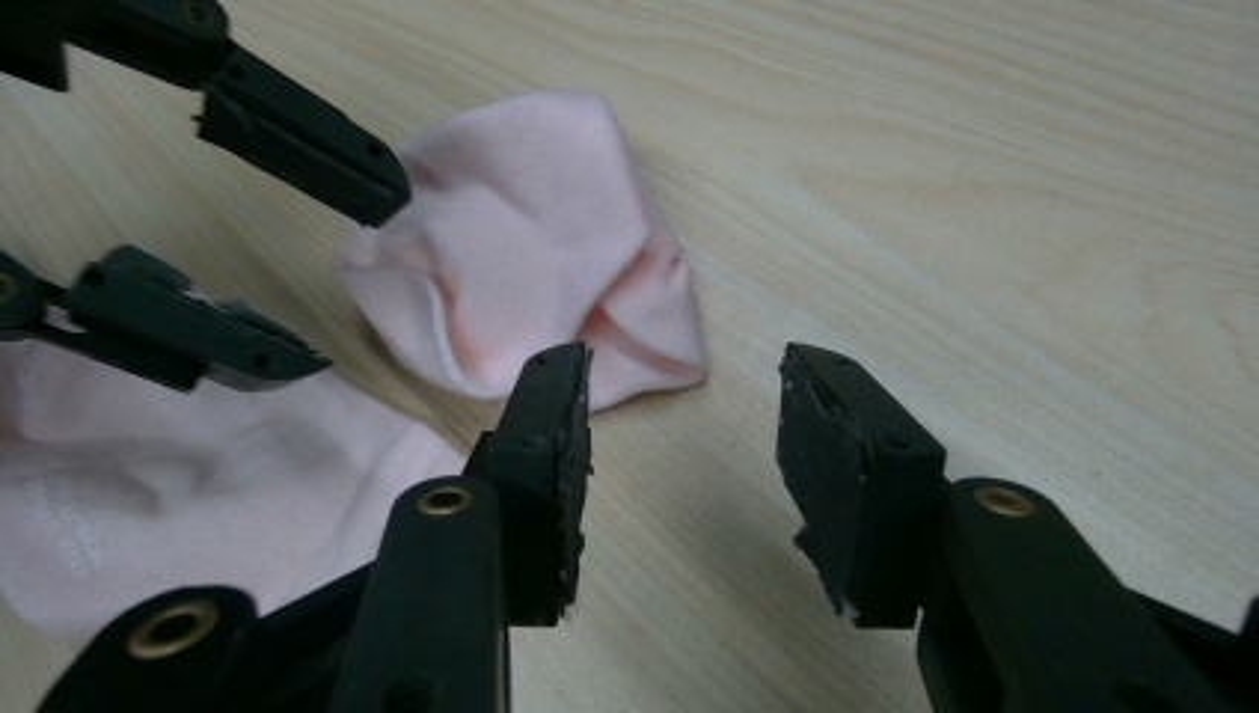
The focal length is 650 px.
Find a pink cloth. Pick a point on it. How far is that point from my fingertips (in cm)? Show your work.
Where the fingertips would meet: at (679, 393), depth: about 11.2 cm
Pink cloth: at (527, 259), depth: about 14.7 cm
Ahead = object depth - fingertip depth = 14.7 - 11.2 = 3.5 cm
Right of the fingertips: about -3.2 cm
Down from the fingertips: about -2.8 cm
Distance = sqrt(ahead^2 + right^2 + down^2) = sqrt(3.5^2 + (-3.2)^2 + (-2.8)^2) = 5.5 cm
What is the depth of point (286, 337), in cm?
12.5
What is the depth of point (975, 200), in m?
0.15
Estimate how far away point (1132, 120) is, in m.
0.15
